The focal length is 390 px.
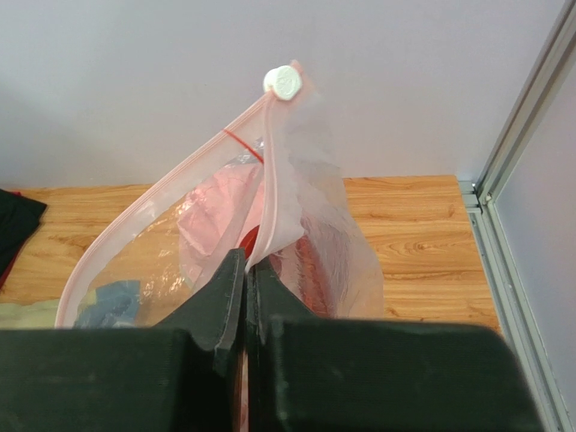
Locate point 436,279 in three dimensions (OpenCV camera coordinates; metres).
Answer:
(0.223, 0.097, 0.614)

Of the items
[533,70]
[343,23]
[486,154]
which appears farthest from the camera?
[486,154]

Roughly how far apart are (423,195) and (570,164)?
21.9 cm

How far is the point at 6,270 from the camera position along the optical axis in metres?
0.665

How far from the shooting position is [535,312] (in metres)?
0.613

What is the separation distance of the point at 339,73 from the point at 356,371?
0.576 metres

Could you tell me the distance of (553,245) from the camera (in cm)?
56.6

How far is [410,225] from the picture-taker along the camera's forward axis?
67.5 cm

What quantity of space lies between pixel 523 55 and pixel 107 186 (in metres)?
0.742

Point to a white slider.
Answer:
[282, 82]

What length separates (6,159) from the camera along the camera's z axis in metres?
0.716

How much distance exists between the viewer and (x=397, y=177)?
2.418 ft

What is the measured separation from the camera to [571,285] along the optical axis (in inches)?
20.89

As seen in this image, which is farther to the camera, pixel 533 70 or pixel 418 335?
pixel 533 70

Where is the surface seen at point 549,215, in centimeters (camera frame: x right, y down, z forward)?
(35.8, 0.0, 57.4)

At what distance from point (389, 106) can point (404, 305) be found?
30.0cm

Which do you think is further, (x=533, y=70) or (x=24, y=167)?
(x=24, y=167)

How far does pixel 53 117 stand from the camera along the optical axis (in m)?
0.630
